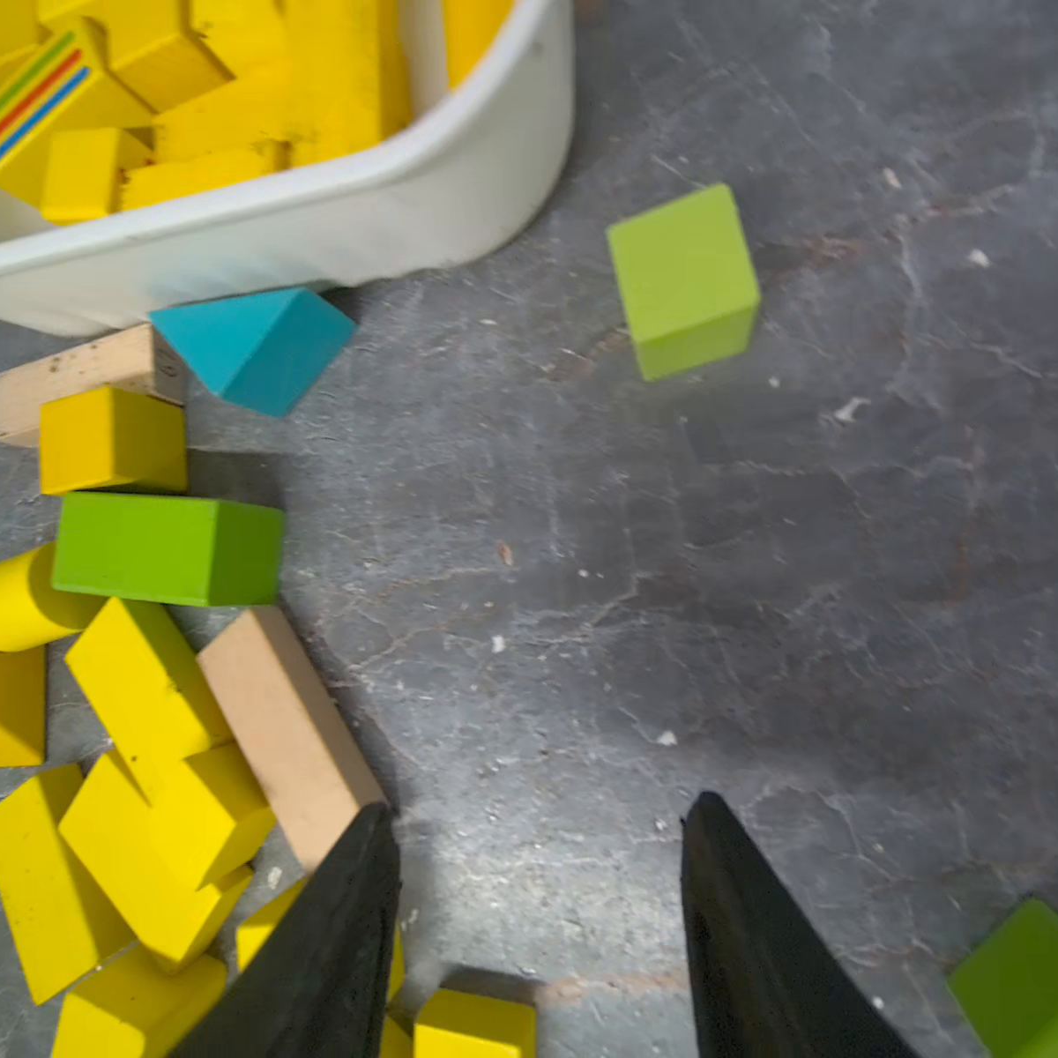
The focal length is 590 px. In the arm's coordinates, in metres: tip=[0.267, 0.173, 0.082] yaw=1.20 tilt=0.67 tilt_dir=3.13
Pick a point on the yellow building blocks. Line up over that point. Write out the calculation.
Yellow building blocks: pixel (139, 697)
Going straight down, the gripper lands at: (606, 749)
Error right in the picture ≈ -0.148 m
Error up in the picture ≈ 0.008 m
Picture right, in the arm's axes = (cos(yaw), sin(yaw)) = (cos(1.20), sin(1.20)) = (0.362, 0.932)
Picture up, in the arm's axes = (-sin(yaw), cos(yaw)) = (-0.932, 0.362)
Move = error right × picture right + error up × picture up = -0.148 × (0.362, 0.932) + 0.008 × (-0.932, 0.362) = (-0.061, -0.135) m
Goal = tip + move = (0.267, 0.173) + (-0.061, -0.135) = (0.206, 0.038) m
Distance to move = √((-0.061)² + (-0.135)²) = 0.148 m
Lined up before the move (within 0.02 m)? 0.148 ≥ 0.02, so no
